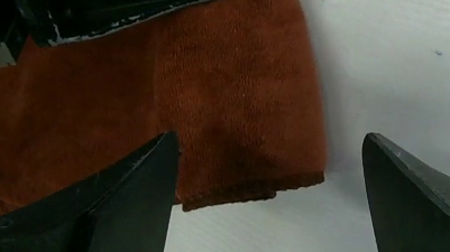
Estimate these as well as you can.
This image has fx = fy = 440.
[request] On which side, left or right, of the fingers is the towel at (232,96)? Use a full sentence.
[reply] The towel at (232,96) is positioned to the gripper's left.
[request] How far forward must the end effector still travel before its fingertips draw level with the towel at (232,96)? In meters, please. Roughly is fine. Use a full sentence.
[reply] The remaining forward travel before the fingers are even with the towel at (232,96) is 0.04 meters.
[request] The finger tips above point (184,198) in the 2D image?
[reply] Yes.
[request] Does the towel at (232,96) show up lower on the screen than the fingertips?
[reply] No.
